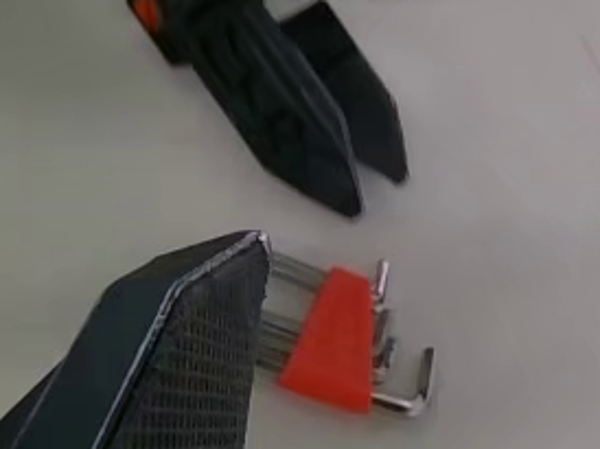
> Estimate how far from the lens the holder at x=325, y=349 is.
28.1cm.
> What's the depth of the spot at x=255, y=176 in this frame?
32.3cm.
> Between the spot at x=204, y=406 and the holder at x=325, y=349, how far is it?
20.1cm.
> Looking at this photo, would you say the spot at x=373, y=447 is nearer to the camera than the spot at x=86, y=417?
Nope.
